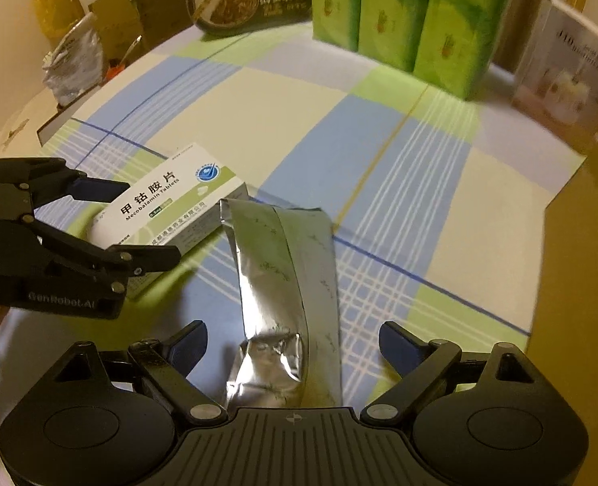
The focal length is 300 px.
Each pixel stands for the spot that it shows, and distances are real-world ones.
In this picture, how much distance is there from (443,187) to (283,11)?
393 mm

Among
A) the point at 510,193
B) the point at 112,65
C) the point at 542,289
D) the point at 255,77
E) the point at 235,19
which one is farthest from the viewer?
the point at 112,65

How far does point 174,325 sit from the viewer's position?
0.607 feet

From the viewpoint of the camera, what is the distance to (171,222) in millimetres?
193

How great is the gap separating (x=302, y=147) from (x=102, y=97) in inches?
12.78

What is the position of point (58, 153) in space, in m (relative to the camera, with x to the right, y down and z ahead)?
(-0.305, -0.118, 0.281)

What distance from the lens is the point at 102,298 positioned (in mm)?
115

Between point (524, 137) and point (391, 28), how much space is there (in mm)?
214

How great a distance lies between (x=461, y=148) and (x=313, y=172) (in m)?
0.16

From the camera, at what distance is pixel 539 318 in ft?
0.55

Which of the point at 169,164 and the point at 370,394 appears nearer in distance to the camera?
the point at 370,394

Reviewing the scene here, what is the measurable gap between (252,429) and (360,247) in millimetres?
174

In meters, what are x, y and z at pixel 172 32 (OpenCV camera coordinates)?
(-0.480, -0.817, 0.873)

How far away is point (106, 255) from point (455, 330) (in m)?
0.22

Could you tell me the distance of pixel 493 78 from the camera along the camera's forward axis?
352 millimetres

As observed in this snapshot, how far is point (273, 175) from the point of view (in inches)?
9.67

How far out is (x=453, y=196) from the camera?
0.23 meters

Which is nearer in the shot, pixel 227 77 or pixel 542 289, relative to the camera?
pixel 542 289

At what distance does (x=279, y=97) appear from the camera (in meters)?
0.30

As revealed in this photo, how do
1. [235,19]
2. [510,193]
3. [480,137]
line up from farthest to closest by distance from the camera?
1. [235,19]
2. [480,137]
3. [510,193]

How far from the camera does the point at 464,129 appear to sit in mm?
280

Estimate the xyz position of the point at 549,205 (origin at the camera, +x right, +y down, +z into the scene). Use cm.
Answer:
(24.6, -3.9, 21.8)

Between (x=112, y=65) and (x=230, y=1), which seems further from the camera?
(x=112, y=65)
